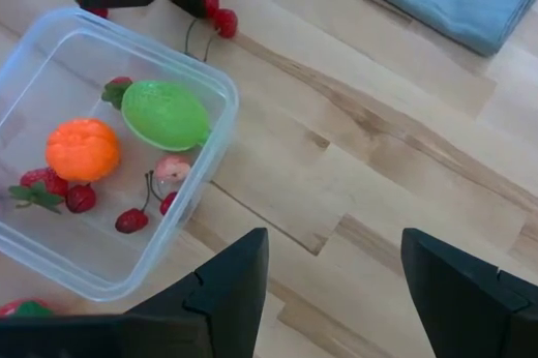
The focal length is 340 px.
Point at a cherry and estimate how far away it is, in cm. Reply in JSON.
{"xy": [82, 198], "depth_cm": 26.6}
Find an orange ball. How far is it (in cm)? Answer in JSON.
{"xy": [82, 153], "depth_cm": 25.3}
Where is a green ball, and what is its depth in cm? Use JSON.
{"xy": [167, 118], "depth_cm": 24.9}
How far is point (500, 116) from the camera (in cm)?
29.9
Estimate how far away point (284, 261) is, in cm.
27.5
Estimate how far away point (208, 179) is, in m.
0.29
